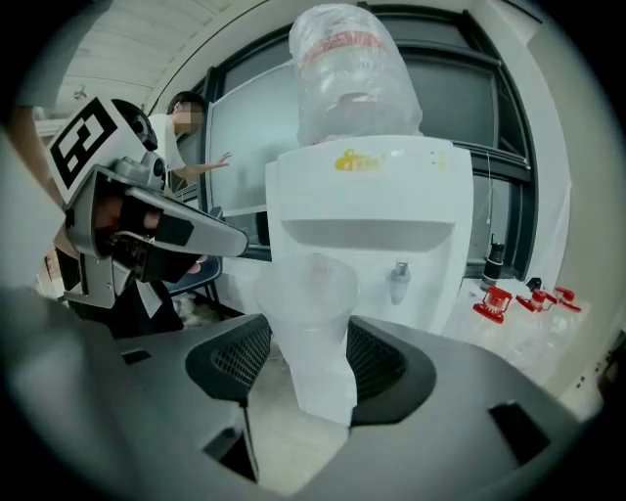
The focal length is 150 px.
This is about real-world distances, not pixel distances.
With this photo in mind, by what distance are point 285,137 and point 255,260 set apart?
94.3cm

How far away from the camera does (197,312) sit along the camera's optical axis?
105.7 centimetres

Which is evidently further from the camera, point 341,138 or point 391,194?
point 341,138

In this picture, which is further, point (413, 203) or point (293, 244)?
point (293, 244)

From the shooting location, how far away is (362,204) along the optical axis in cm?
17.2

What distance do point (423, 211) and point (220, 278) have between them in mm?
1136

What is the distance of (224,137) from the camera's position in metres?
1.061

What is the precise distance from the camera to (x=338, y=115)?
202 mm

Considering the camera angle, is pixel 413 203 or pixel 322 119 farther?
pixel 322 119

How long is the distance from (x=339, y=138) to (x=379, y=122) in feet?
0.250

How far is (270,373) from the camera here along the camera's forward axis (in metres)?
0.675

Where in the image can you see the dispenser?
[368, 219]

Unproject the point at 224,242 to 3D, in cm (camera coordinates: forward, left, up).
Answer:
(11.2, 7.2, 0.4)

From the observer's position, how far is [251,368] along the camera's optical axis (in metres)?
0.070

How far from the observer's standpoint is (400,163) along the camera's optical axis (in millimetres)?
143

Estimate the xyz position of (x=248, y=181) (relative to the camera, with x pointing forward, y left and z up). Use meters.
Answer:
(1.079, 0.502, 0.525)

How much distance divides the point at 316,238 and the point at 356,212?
0.263 feet

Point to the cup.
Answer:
(310, 328)

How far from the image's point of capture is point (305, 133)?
252 millimetres
